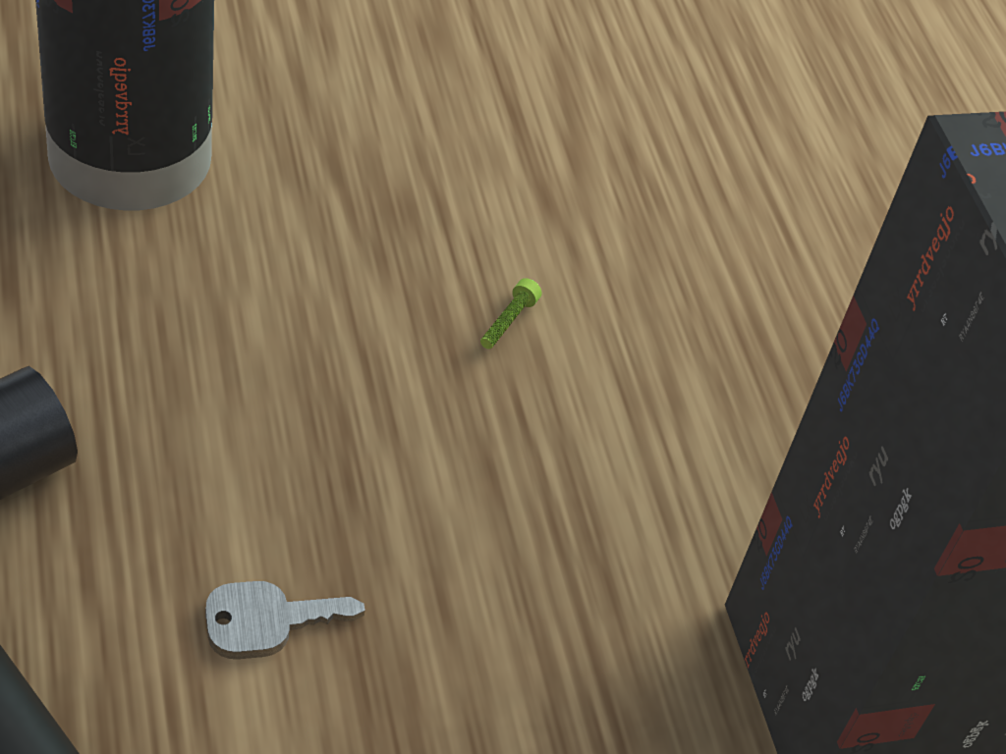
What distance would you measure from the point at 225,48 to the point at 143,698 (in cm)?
23.3

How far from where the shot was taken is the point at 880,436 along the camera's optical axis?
0.36m

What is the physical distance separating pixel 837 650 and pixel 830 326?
154mm

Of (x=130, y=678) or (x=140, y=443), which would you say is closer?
(x=130, y=678)

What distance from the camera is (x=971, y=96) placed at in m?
0.60

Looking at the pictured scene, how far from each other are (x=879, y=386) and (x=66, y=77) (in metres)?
0.24

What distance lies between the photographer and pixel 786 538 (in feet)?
1.33

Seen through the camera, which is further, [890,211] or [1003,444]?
[890,211]

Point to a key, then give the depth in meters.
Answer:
(266, 618), 0.425 meters

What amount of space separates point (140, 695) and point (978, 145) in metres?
0.22

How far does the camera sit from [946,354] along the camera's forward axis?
12.87 inches

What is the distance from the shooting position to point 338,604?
0.43 metres

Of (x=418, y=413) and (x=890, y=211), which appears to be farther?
(x=418, y=413)

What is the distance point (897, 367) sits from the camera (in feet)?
1.14

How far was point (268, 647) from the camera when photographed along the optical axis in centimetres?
42.0

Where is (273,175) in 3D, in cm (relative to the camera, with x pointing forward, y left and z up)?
(52.8, 6.8, 6.0)

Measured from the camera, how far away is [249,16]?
573 millimetres

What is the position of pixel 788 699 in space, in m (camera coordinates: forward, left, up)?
(0.413, -0.066, -0.075)
